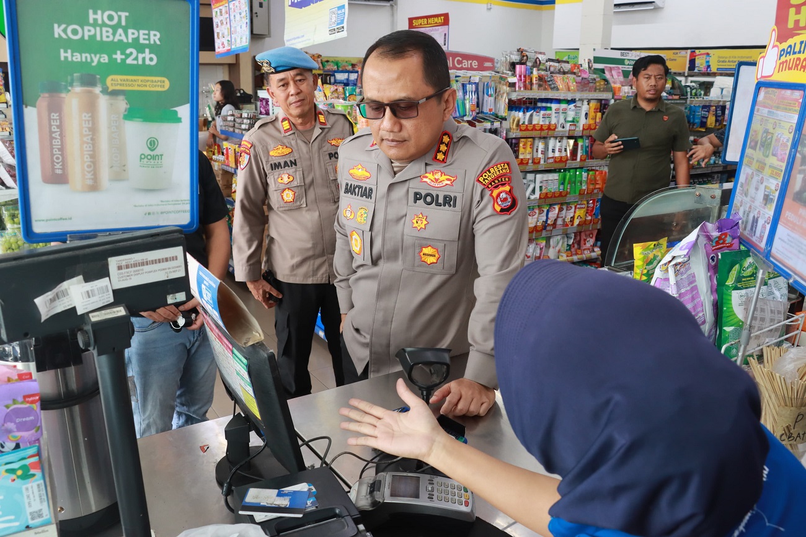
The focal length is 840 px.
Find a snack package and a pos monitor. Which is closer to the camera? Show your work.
Snack package: at (697, 269), depth ≈ 159.6 cm
Pos monitor: at (255, 410), depth ≈ 124.5 cm
Depths: 124.5 < 159.6
Answer: pos monitor
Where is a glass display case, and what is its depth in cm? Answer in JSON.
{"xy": [666, 219], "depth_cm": 200.8}
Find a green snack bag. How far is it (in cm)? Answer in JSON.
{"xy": [741, 296], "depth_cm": 161.0}
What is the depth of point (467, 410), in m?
1.559
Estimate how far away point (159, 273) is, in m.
1.012
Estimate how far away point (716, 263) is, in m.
1.620
